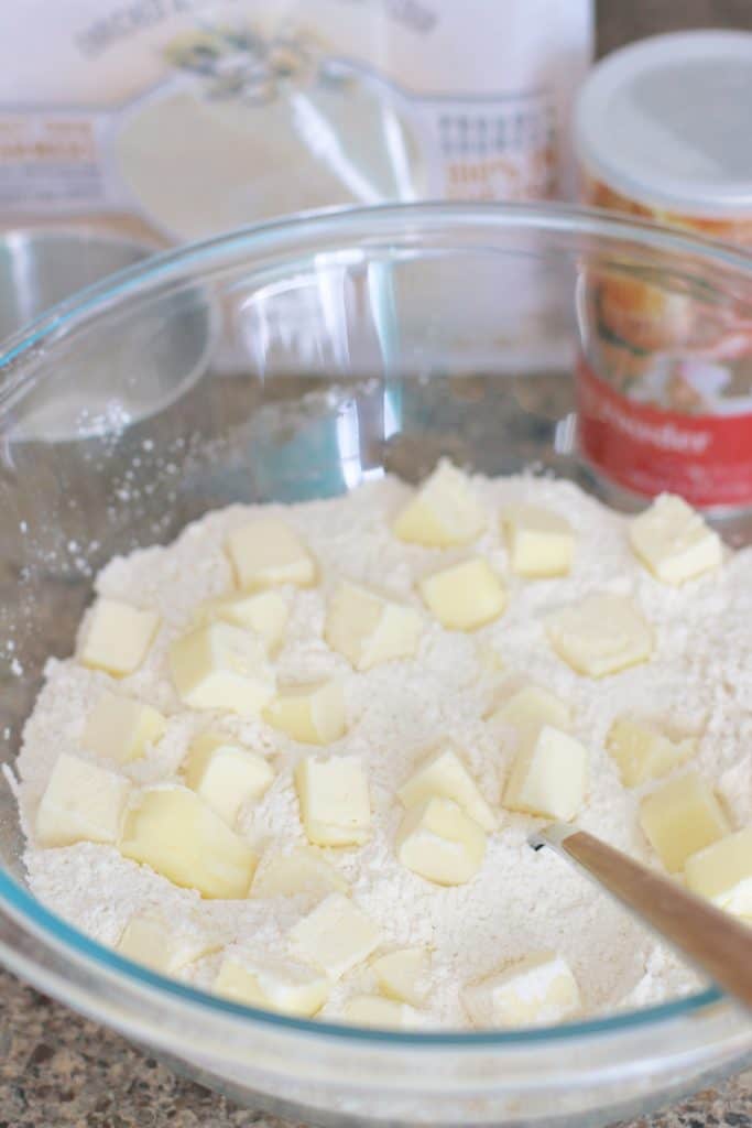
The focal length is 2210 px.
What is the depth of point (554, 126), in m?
0.499
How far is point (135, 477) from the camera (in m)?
0.461
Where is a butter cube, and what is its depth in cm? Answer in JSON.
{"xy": [187, 843], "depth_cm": 38.0}
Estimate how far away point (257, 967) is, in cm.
35.3
